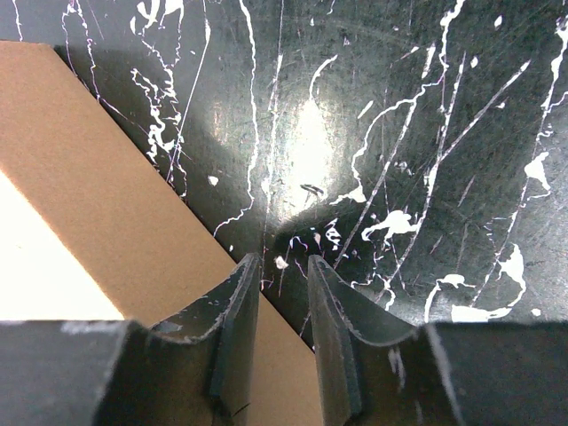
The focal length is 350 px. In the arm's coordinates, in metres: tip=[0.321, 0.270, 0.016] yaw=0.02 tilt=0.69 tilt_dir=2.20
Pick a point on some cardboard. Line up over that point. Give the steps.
Cardboard: at (101, 243)
Where the gripper would land: (290, 255)
Error right in the image ≈ -0.057 m
Error up in the image ≈ 0.014 m
Image right, in the arm's axes = (cos(yaw), sin(yaw)) = (cos(0.02), sin(0.02)) = (1.000, 0.020)
Image up, in the arm's axes = (-sin(yaw), cos(yaw)) = (-0.020, 1.000)
Move = error right × image right + error up × image up = -0.057 × (1.000, 0.020) + 0.014 × (-0.020, 1.000) = (-0.057, 0.013) m
Target = tip + move = (0.321, 0.270) + (-0.057, 0.013) = (0.264, 0.283) m
Distance to move = √((-0.057)² + 0.013²) = 0.058 m
Already lined up (within 0.02 m)? 0.058 ≥ 0.02, so no
